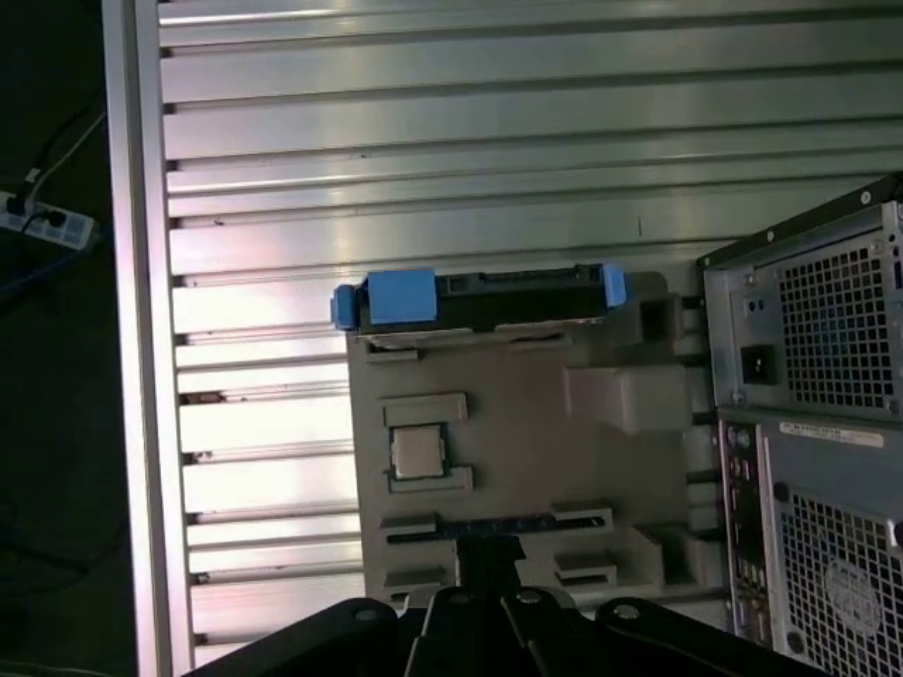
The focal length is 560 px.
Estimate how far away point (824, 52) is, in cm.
39.2
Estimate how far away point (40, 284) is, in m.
1.19
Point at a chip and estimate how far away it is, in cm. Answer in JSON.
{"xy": [416, 450], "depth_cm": 35.8}
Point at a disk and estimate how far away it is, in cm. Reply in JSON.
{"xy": [480, 289], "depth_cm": 22.4}
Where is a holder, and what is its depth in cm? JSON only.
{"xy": [535, 425], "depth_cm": 37.0}
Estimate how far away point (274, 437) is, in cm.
37.4
